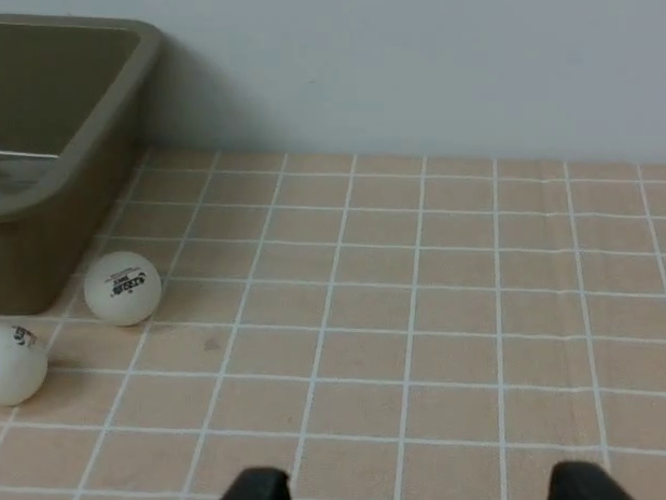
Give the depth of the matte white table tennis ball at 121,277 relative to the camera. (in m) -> 0.511 metres
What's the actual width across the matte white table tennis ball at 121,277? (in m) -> 0.039 metres
